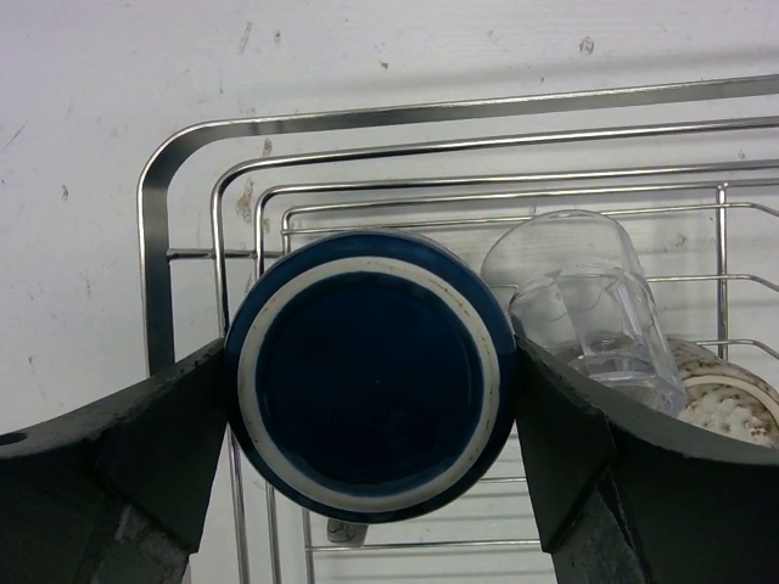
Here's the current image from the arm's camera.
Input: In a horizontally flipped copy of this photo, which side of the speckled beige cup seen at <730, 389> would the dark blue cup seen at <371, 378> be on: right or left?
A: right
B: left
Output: A
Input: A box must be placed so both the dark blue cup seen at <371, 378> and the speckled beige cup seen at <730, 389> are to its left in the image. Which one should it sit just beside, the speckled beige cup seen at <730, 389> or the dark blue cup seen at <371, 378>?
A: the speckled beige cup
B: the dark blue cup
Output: A
